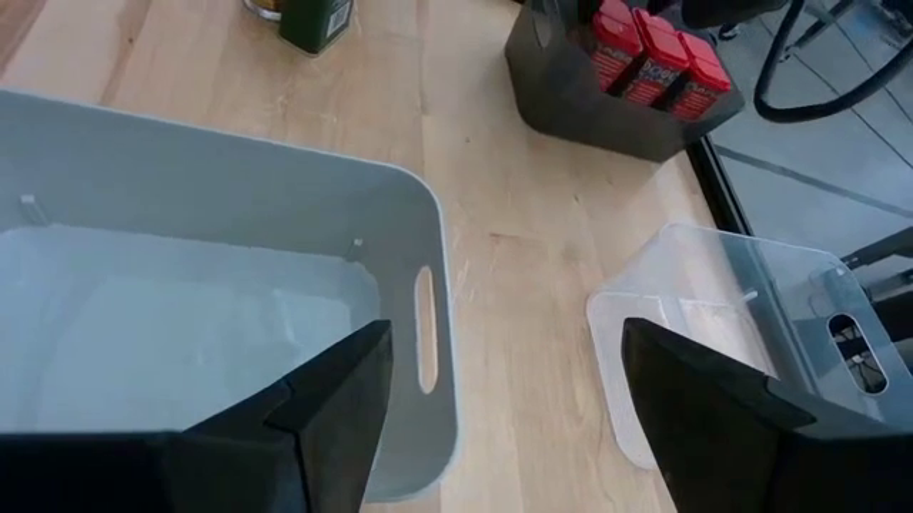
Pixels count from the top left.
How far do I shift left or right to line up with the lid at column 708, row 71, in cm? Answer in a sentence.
The left/right gap between the gripper fingers and the lid at column 708, row 71 measures 20.4 cm to the right.
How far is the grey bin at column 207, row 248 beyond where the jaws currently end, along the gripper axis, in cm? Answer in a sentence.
Along where the gripper points, the separation between its tips and the grey bin at column 207, row 248 is 12.9 cm.
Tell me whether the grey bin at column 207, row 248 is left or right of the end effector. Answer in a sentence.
Compared with the jaws, the grey bin at column 207, row 248 is off to the left.
